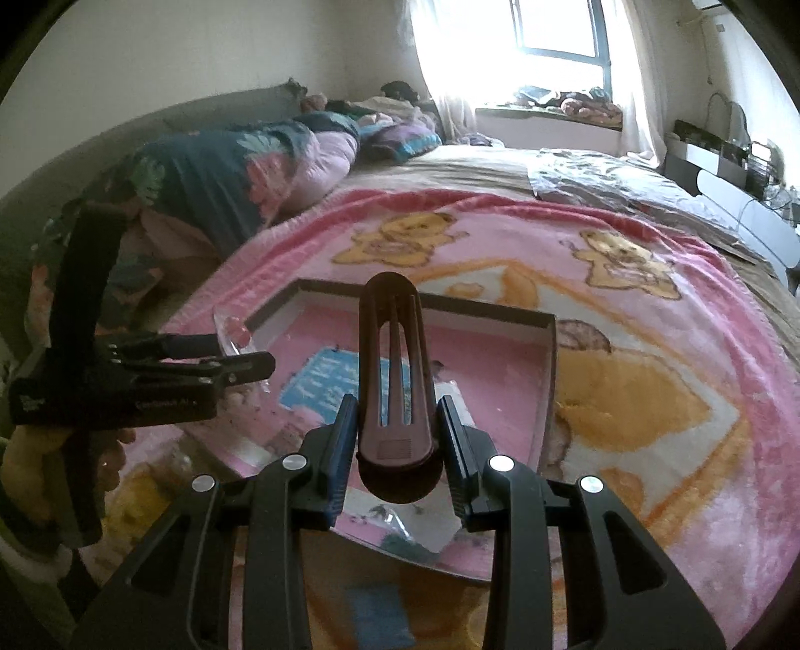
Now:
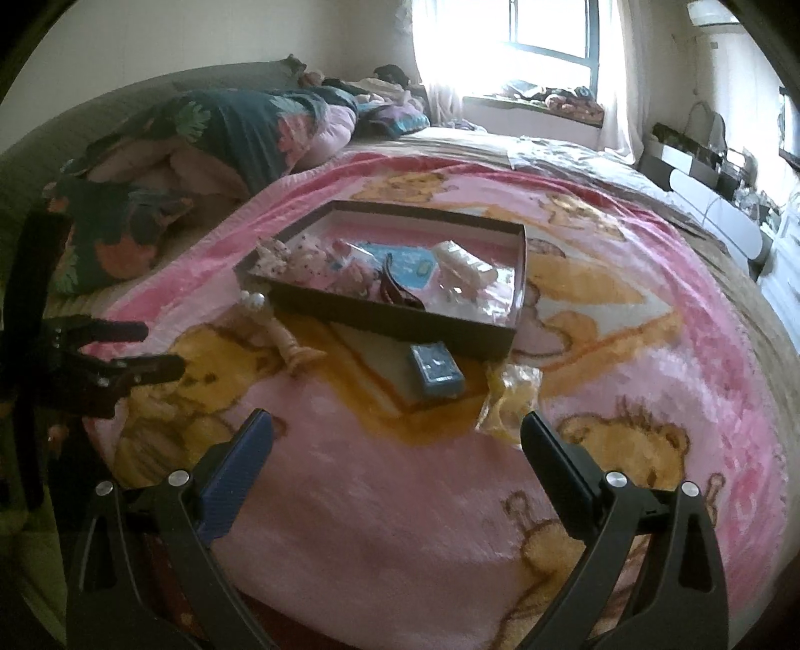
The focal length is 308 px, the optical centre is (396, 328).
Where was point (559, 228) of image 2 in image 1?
[601, 292]
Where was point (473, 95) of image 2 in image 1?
[486, 106]
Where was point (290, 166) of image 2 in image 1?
[267, 218]
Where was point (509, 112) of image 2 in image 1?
[525, 122]
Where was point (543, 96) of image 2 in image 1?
[558, 102]
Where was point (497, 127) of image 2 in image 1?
[514, 139]
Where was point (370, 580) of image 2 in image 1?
out of view
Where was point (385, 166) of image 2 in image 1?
[382, 207]
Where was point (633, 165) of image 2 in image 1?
[658, 169]
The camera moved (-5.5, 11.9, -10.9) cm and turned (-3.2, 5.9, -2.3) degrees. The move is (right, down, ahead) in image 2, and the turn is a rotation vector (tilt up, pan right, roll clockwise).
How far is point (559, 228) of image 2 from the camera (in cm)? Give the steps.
Same point in image 1: (601, 292)
Lens distortion: too large to triangulate
Estimated depth ≈ 46.0 cm
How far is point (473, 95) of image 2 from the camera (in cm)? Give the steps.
Same point in image 1: (486, 106)
Lens distortion: too large to triangulate
Estimated depth ≈ 214.9 cm
